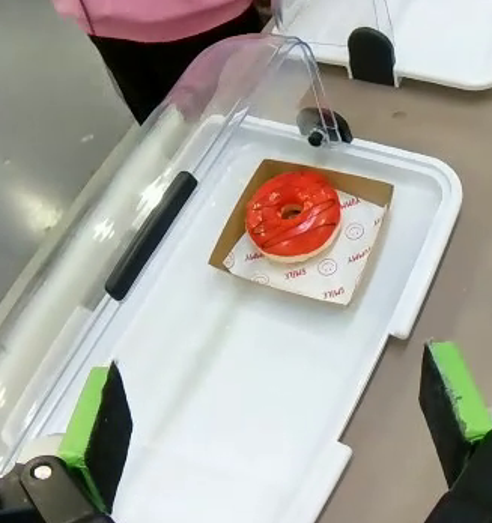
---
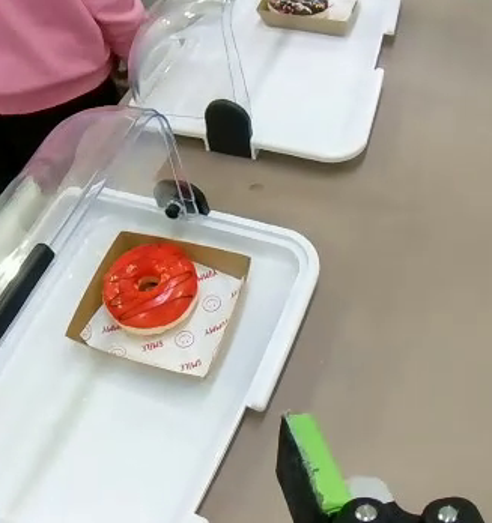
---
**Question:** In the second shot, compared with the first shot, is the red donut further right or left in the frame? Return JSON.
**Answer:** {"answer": "left"}

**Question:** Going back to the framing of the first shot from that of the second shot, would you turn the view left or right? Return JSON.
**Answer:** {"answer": "left"}

